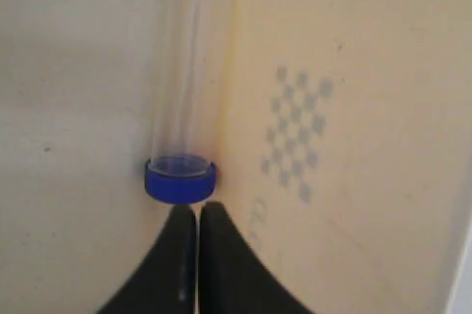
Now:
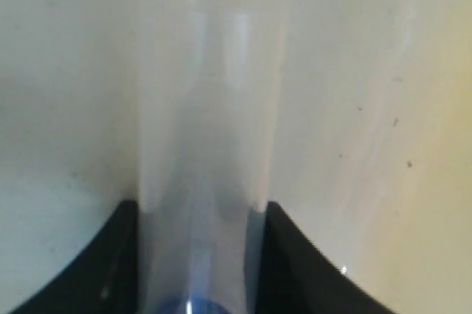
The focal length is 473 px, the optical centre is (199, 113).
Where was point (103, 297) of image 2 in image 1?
on the gripper
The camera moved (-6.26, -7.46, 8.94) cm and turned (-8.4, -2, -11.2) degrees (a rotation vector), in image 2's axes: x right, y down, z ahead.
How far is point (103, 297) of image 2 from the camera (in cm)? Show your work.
Same point in image 1: it moves with the camera, so can't triangulate
Depth ≈ 7.2 cm
